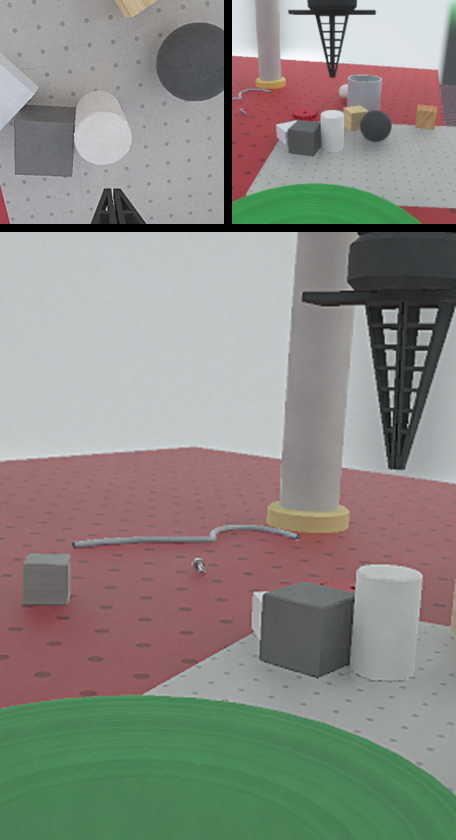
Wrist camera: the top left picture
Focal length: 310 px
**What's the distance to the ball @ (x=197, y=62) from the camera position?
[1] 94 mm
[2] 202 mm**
2

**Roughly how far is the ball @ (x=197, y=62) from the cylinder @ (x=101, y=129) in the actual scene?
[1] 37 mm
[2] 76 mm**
2

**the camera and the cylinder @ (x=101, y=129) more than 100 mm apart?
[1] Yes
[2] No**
1

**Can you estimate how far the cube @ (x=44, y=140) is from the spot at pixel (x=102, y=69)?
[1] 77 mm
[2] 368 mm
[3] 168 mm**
1

